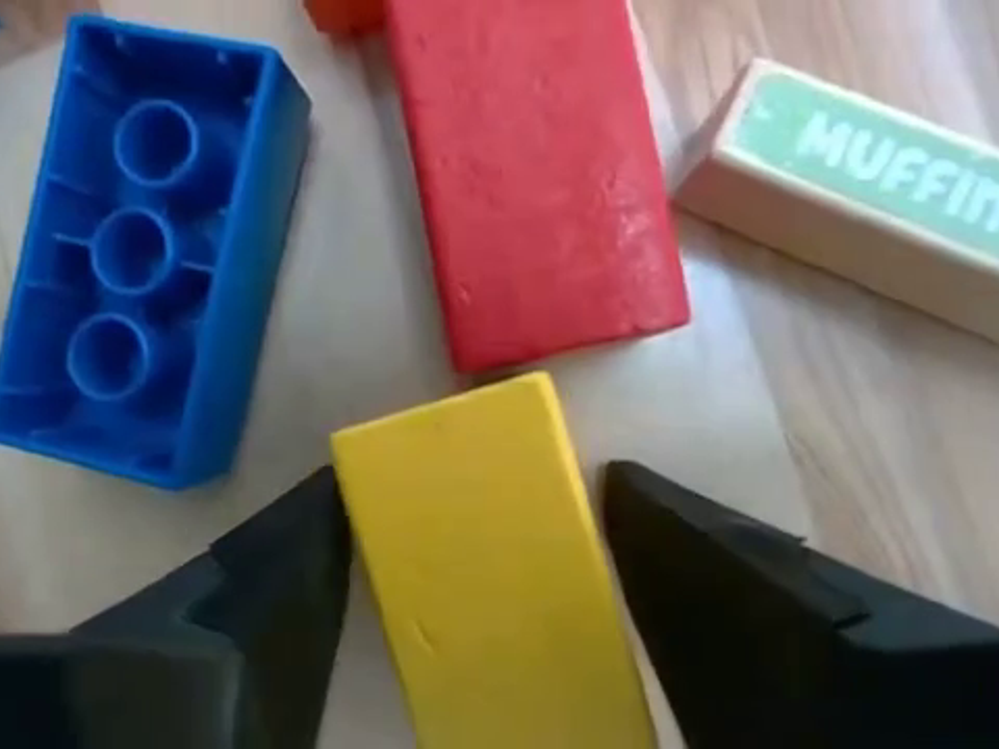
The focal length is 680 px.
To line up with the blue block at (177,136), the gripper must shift left.
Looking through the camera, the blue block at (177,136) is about 3.9 inches away.
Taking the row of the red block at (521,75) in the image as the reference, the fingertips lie below it.
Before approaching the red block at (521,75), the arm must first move 0.0 inches right and 2.4 inches up.
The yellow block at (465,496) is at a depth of 3.2 inches.
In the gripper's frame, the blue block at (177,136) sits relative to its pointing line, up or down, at 2.1 inches up.
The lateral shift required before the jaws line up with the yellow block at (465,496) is 0.2 inches left.
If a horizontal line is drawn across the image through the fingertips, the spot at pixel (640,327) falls above it.
